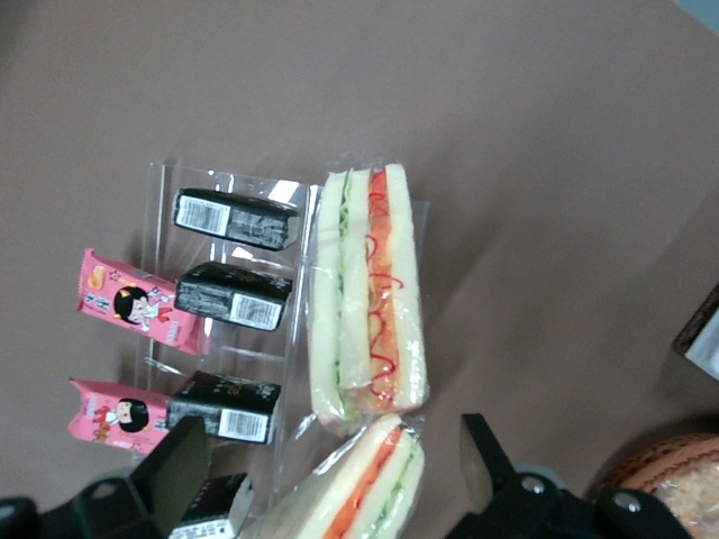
[request] If tape were laid horizontally from the left edge of the picture, which would it reach only using more tape, the sandwich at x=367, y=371 or the pink snack packet at x=120, y=294?
[reply] the sandwich
[request] Consider two claims. First: the sandwich is farther from the lens than the pink snack packet at x=120, y=294. Second: the pink snack packet at x=120, y=294 is farther from the lens than the sandwich. Which one is correct, the second claim or the first claim?
[reply] the second claim
[request] Relative to the pink snack packet at x=120, y=294, does the sandwich belong to the foreground or the background of the shot?
[reply] the foreground
[request] If the image were spun half a turn in its own plane, would the sandwich lie to the right or left of the pink snack packet at x=120, y=294?
[reply] left
